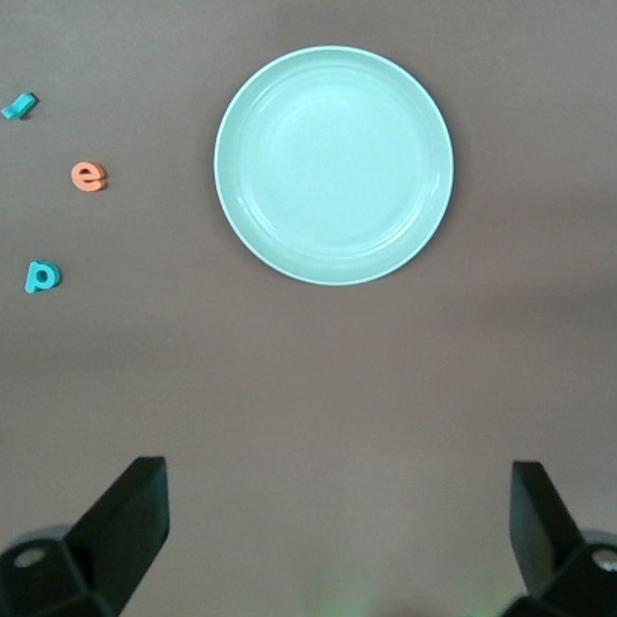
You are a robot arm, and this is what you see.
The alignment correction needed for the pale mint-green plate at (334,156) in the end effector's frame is 0.03 m to the left and 0.11 m up.
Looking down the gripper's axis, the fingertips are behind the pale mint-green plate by 0.36 m.
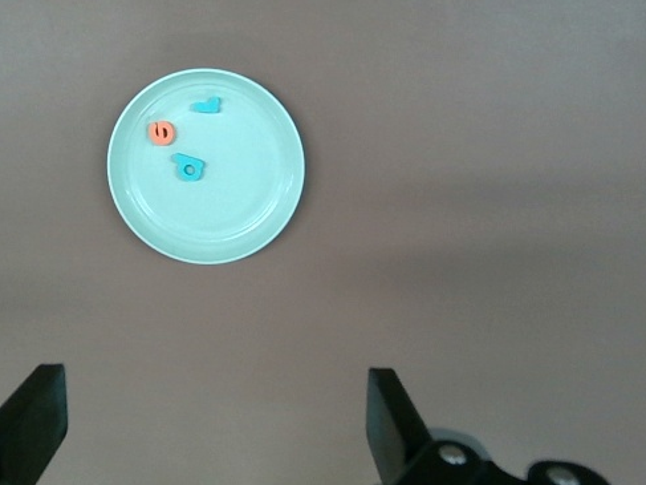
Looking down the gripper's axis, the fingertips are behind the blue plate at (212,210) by 0.39 m.
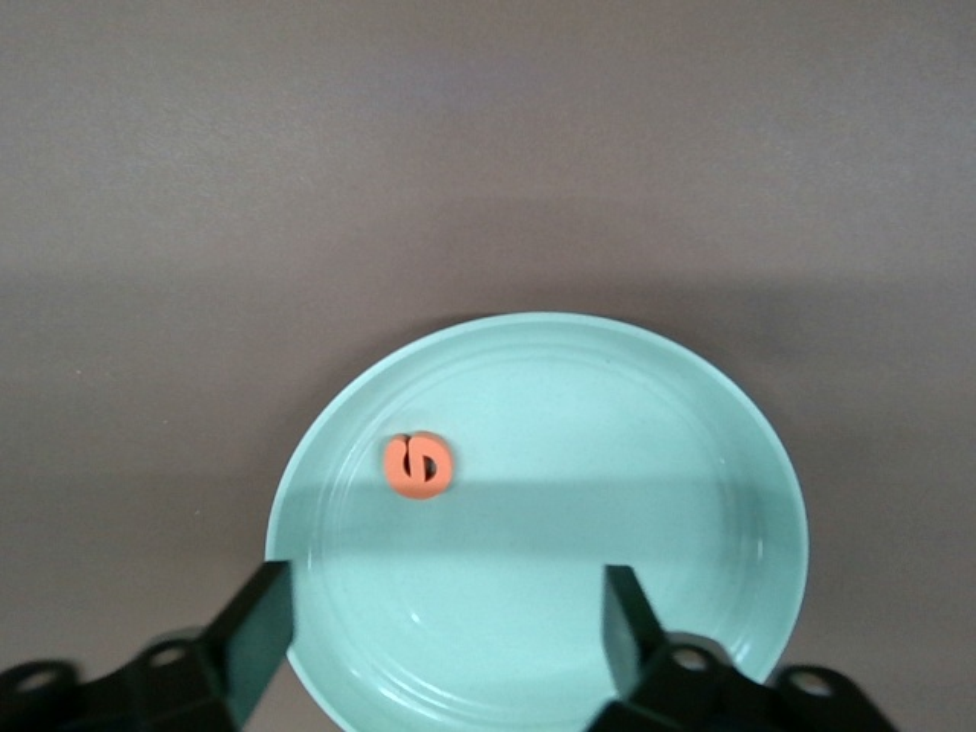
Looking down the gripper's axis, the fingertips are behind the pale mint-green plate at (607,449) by 0.06 m.
